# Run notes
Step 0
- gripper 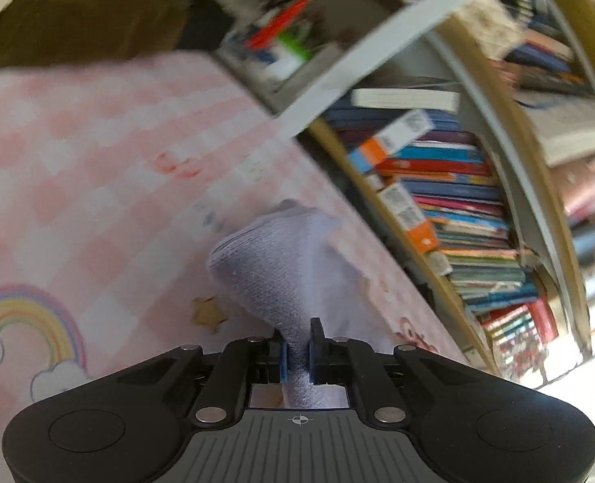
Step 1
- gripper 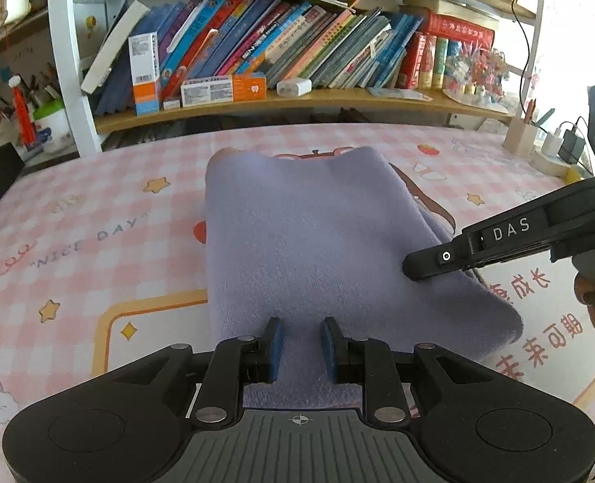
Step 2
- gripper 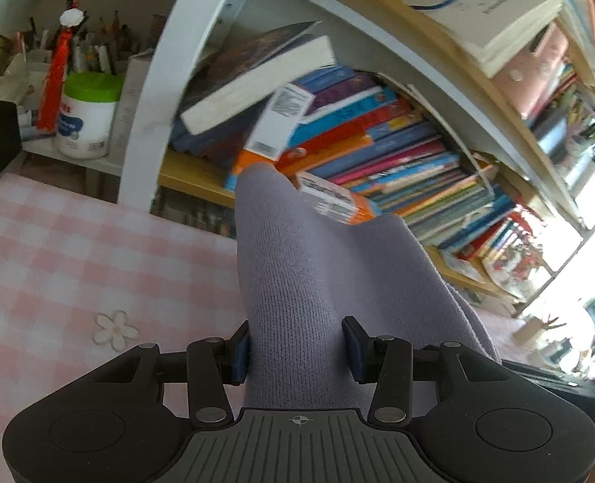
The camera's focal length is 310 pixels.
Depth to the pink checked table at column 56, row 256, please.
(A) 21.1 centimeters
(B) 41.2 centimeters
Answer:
A
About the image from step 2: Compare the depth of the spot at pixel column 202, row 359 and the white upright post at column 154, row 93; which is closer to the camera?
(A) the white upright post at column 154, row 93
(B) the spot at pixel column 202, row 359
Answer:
B
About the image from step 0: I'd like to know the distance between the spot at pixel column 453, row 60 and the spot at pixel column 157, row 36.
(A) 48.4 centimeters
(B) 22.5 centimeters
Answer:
A
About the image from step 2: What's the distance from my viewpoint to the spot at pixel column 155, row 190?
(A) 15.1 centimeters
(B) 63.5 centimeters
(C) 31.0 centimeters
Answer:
C
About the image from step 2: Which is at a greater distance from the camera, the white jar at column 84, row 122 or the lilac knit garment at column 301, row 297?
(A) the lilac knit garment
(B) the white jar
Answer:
B
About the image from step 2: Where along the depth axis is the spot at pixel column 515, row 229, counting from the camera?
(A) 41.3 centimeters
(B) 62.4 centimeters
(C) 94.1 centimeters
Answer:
B
